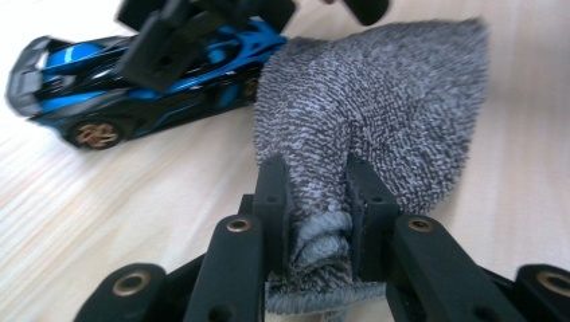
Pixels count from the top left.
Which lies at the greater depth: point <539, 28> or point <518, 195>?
Point <539, 28>.
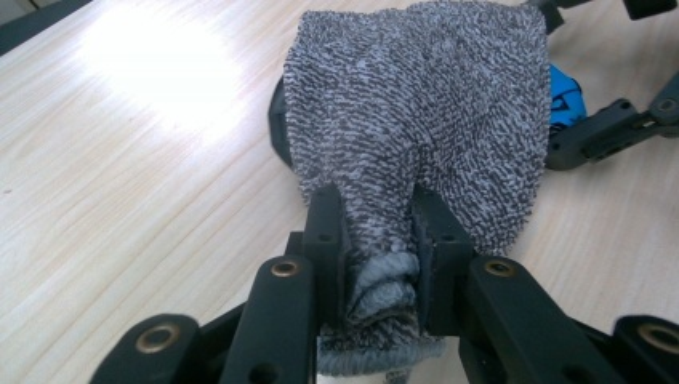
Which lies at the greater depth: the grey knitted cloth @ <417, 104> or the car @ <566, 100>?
The car.
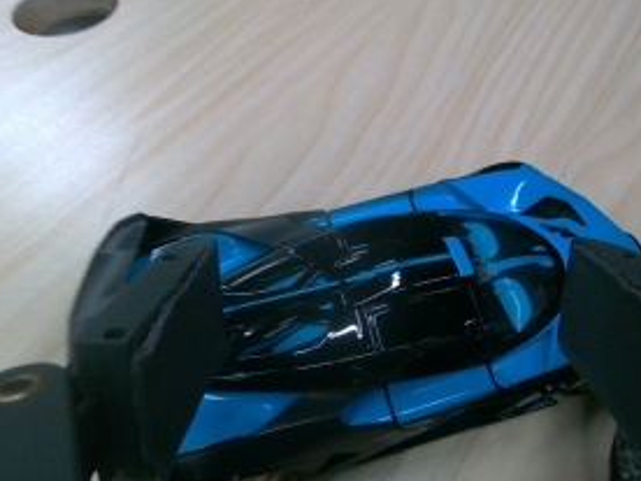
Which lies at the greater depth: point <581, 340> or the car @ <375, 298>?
The car @ <375, 298>.
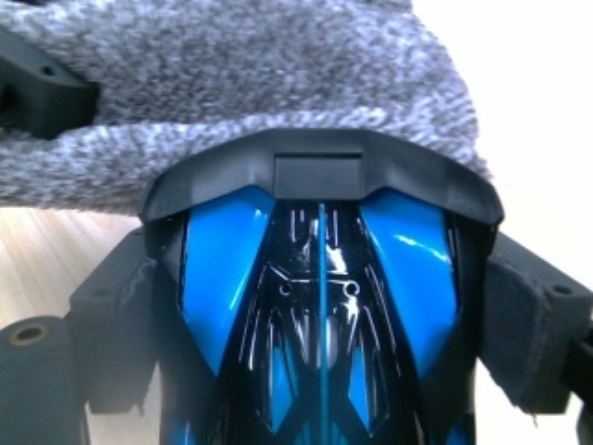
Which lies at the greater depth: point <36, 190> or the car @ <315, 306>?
Point <36, 190>.
